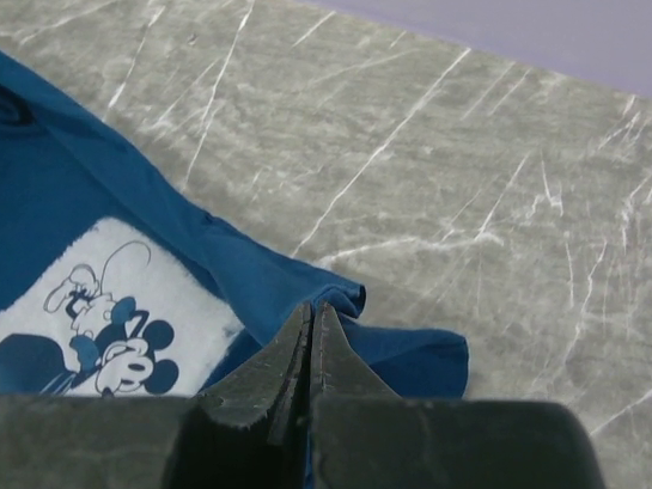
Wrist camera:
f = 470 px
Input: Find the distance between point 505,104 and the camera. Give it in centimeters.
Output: 44.9 centimeters
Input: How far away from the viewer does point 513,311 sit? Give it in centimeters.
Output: 37.0 centimeters
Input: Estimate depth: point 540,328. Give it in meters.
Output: 0.363 meters
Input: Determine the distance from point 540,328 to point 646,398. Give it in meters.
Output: 0.088 meters
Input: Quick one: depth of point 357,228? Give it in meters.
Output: 0.406 meters
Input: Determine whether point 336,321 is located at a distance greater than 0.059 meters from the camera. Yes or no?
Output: yes
